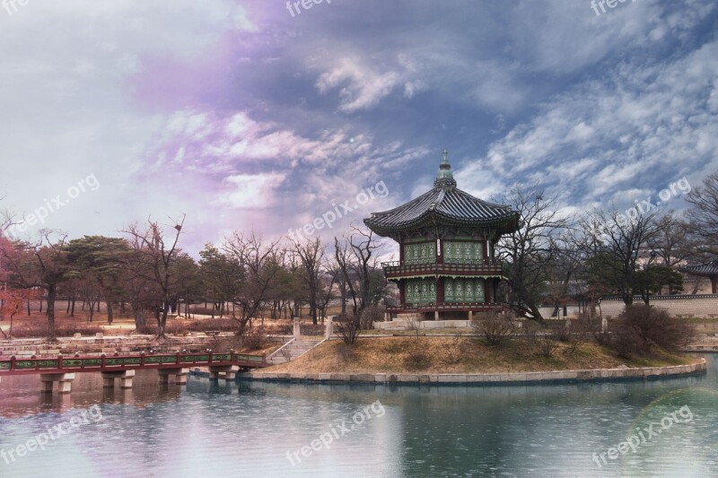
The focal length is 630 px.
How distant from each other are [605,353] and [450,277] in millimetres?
13650

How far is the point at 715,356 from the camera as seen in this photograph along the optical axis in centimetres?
5906

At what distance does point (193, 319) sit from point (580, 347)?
165 ft

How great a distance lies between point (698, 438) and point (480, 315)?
22723mm

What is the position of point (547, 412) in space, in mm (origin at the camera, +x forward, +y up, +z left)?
(30516, -8381, -9098)

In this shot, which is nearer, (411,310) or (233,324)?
(411,310)

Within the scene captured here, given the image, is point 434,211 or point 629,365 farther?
point 434,211

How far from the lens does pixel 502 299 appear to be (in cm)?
6153

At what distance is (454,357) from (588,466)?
22.2m

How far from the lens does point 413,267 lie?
5403 centimetres

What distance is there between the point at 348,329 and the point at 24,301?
47134 millimetres

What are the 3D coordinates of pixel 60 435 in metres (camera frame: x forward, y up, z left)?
(26.16, -8.15, 12.38)

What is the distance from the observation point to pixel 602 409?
31109mm

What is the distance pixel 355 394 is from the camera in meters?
38.0

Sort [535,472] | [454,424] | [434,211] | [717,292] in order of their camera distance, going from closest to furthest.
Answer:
[535,472], [454,424], [434,211], [717,292]

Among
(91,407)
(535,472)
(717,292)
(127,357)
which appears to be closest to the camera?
(535,472)

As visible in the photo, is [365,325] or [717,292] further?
[717,292]

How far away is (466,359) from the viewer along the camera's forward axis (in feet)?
139

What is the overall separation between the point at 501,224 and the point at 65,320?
53167 millimetres

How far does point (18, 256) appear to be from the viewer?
72625 millimetres

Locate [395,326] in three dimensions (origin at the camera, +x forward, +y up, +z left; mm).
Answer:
(50750, -7078, -2925)

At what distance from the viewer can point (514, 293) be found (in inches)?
2382

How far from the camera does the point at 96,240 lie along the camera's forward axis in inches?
3100
